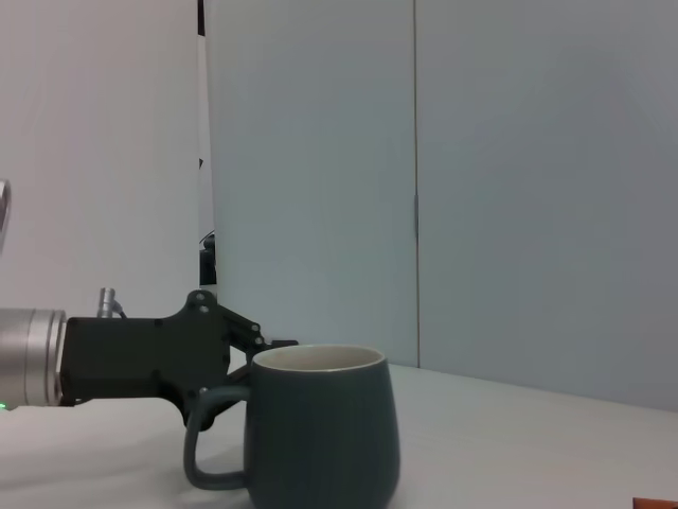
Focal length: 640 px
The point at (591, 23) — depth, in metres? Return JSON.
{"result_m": 0.58}
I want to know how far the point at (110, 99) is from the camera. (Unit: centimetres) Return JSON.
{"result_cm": 85}
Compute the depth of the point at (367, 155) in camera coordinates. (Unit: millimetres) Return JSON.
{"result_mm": 757}
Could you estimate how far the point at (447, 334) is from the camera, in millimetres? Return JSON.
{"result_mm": 703}
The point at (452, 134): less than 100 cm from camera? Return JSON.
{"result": true}
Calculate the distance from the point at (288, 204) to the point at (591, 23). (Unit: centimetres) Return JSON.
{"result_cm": 43}
